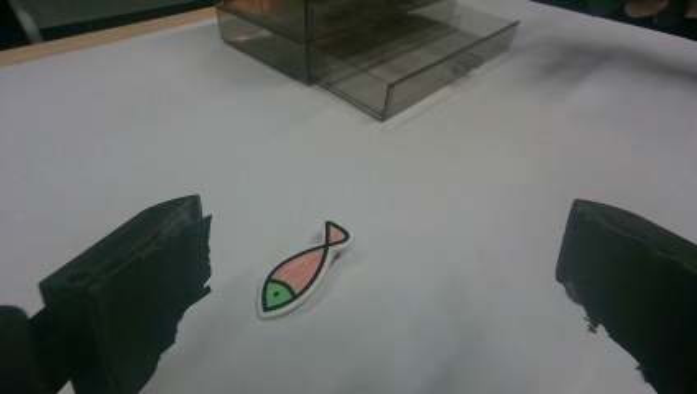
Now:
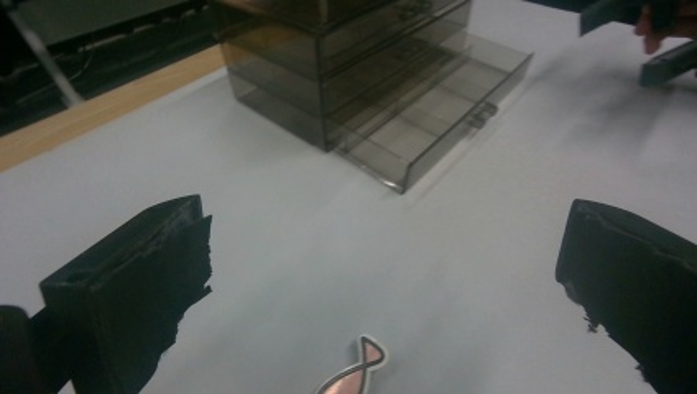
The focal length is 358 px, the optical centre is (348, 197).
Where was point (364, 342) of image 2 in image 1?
[328, 225]
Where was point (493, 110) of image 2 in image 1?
[478, 62]
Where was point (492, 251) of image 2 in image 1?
[470, 172]
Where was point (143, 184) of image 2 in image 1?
[114, 96]
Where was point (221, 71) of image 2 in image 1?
[211, 19]
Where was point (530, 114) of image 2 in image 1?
[513, 74]
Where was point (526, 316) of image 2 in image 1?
[503, 224]
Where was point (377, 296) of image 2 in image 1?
[347, 198]
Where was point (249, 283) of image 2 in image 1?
[212, 179]
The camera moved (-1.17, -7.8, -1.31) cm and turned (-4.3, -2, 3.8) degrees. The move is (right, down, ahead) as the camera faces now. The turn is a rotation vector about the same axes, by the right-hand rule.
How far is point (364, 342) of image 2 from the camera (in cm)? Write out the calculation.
Same point in image 1: (328, 225)
Lens distortion: small
Without the rotation = (328, 225) rotated by (4.3, 2, -3.8) degrees = (342, 199)
Disparity in y = 199 - 342 = -143 px
Pixels from centre = 199 - 197 = 2 px
Depth = (focal length * move down - pixels from centre * move ahead) / disparity = (358 * (-7.8) - 2 * (-1.31)) / (-143) = (-2792.4 - (-2.62)) / (-143) = -2789.78 / (-143) = 19.5 cm
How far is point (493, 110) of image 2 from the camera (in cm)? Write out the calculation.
Same point in image 1: (478, 62)
Lens distortion: small
Without the rotation = (478, 62) rotated by (4.3, 2, -3.8) degrees = (486, 19)
Disparity in y = 19 - 110 = -91 px
Pixels from centre = 19 - 197 = -178 px
Depth = (focal length * move down - pixels from centre * move ahead) / disparity = (358 * (-7.8) - (-178) * (-1.31)) / (-91) = (-2792.4 - 233.18) / (-91) = -3025.58 / (-91) = 33.2 cm
